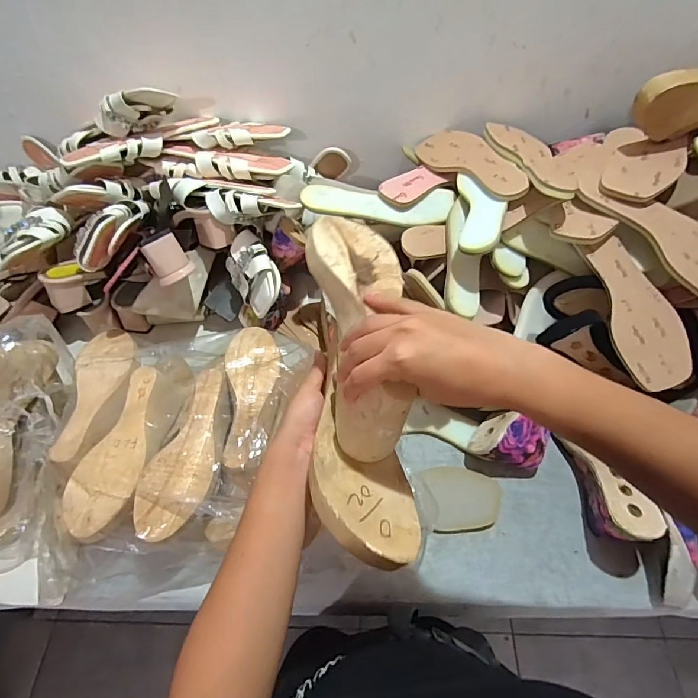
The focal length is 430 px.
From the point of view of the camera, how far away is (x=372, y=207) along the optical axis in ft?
2.134

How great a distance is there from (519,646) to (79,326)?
1.284 m

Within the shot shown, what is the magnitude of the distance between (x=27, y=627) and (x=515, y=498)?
1306 millimetres

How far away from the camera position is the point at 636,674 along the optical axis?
114.3 centimetres

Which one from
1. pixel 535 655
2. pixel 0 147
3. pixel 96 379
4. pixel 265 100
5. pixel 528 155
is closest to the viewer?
pixel 96 379

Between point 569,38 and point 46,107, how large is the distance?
86.1 cm

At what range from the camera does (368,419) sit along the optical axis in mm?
330

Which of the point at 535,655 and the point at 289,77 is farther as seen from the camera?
the point at 535,655

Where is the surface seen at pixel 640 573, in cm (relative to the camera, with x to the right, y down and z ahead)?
(37.3, 28.7, 54.9)

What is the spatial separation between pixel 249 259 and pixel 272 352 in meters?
0.153

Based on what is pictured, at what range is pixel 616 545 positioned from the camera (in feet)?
1.848

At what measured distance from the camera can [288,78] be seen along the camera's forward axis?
682 mm

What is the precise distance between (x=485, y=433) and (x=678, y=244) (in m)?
0.341

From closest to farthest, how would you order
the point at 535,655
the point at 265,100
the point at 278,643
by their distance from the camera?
the point at 278,643 → the point at 265,100 → the point at 535,655

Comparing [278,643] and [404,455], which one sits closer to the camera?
[278,643]

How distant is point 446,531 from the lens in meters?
0.571

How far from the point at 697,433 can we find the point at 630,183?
1.419 ft

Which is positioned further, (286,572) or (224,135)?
(224,135)

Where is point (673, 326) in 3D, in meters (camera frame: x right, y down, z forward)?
(0.406, -0.028, 0.538)

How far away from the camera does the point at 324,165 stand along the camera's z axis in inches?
30.32

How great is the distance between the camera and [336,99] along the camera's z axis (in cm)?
70.5

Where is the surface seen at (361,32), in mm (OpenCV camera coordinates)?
(19, -462, 628)

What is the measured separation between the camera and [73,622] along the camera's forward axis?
1170 millimetres
